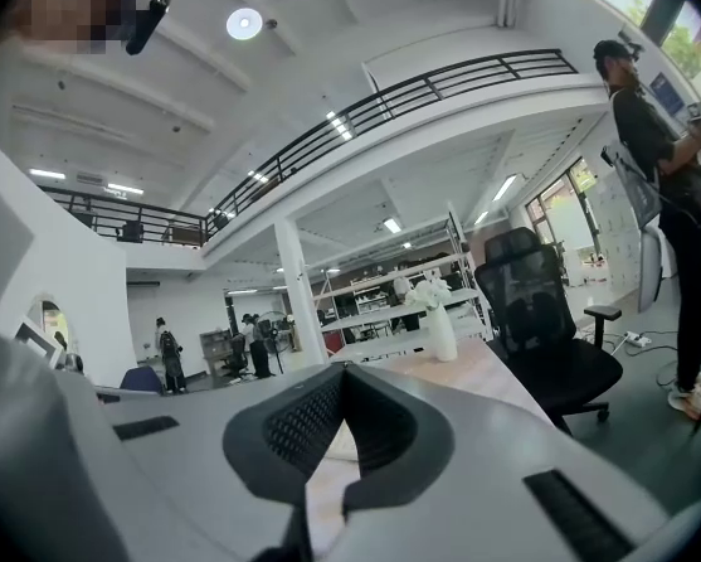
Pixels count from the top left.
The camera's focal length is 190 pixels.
How far does the spot at column 495, row 250 lie from the point of view of this shot? [feet] Roughly is fine. 3 feet
Tell me how far into the scene the spot at column 432, row 107 sits, measured from the camera. [feet] Roughly is fine. 5 feet
Which of these two is further from the camera: the table at column 483, row 376, the spot at column 303, row 310? the spot at column 303, row 310
Depth estimate for the spot at column 238, row 238, please. [feet] Roughly is fine. 10 feet
Any idea how far the spot at column 495, row 250 is from the table at column 483, row 376? [feet] Roughly is fine. 3 feet
Could you check which is nearer to the camera, the spot at column 378, row 200 or the spot at column 366, row 156? the spot at column 366, row 156
From where this photo was taken, how far away is the spot at column 261, row 184? [feet] Roughly is fine. 11 feet
Using depth, how far is the spot at column 303, row 310 from the spot at column 238, row 238? [feet] Roughly is fine. 6 feet
